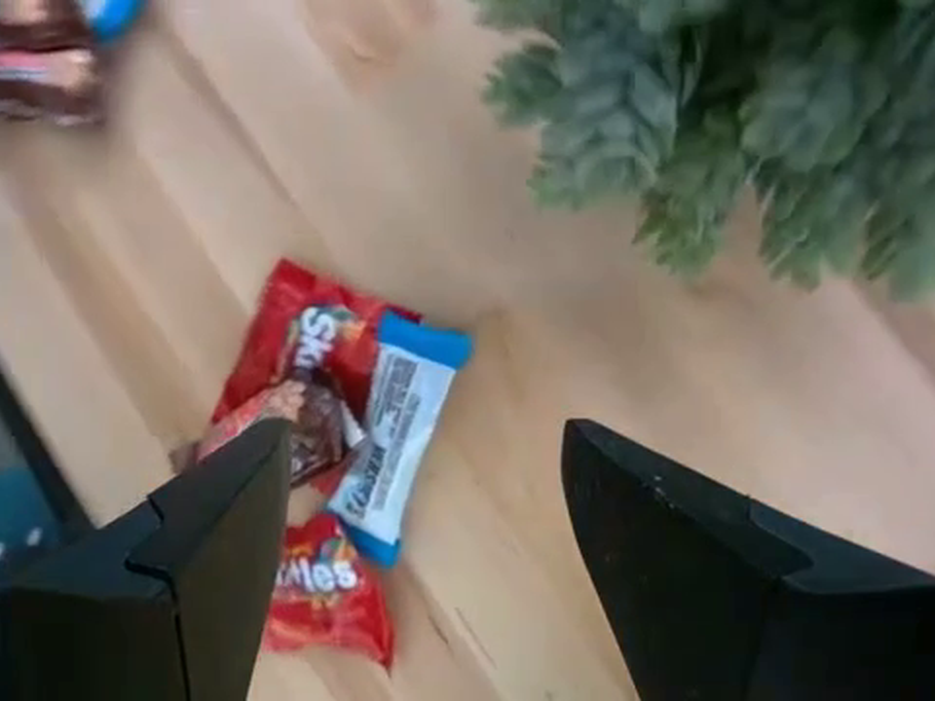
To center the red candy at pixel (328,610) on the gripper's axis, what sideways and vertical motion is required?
Left 3.2 cm, down 13.4 cm.
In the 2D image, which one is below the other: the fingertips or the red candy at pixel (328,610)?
The red candy at pixel (328,610).
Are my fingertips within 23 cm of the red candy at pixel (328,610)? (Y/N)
Y.
